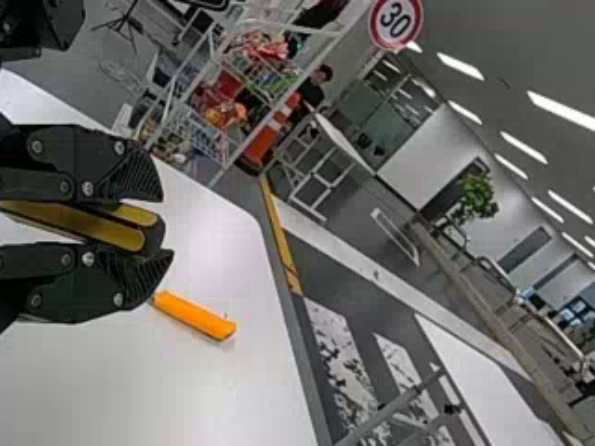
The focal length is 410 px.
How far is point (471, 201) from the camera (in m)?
6.963
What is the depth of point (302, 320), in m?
2.362
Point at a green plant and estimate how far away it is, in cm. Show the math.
Position in the image: (478, 207)
Endpoints: (466, 174), (476, 218)
Apparent size = sqrt((476 - 466)^2 + (218 - 174)^2) = 45 px
Real size: about 78.0 cm
Depth = focal length * real size / apparent size = 410 * 78.0 / 45 = 710.7 cm
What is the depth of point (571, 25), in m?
3.382
